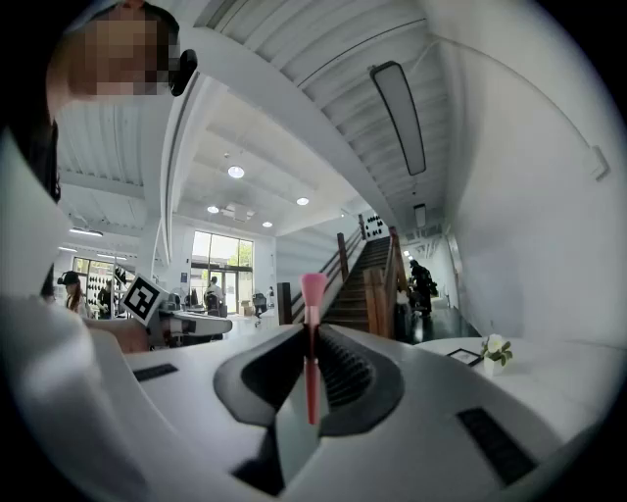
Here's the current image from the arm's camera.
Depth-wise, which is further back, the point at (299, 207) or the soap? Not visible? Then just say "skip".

skip

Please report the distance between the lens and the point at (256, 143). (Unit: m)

3.86 m

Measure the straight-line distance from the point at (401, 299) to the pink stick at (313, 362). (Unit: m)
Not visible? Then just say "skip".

2.89 m

